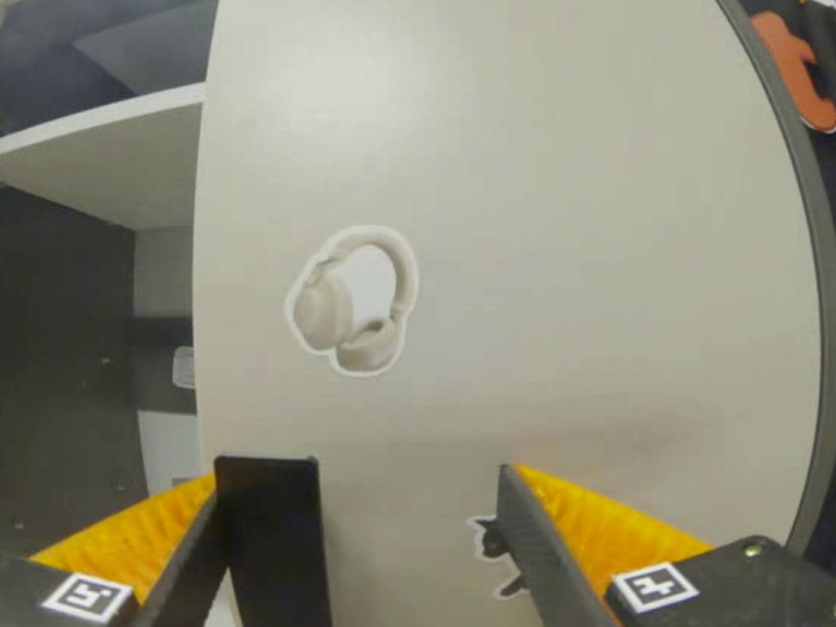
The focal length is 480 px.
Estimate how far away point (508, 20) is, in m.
0.168
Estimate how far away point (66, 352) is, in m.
0.380
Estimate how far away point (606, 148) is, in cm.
15.4
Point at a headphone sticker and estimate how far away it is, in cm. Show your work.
Position in the image: (360, 346)
Opposite edges: (307, 263), (408, 328)
Size in pixels = sqrt((408 - 307)**2 + (328 - 263)**2) = 120 px
True size ~ 4.1 cm
Distance from the camera = focal length * true size / size in pixels = 480 * 4.1 / 120 = 16.4 cm
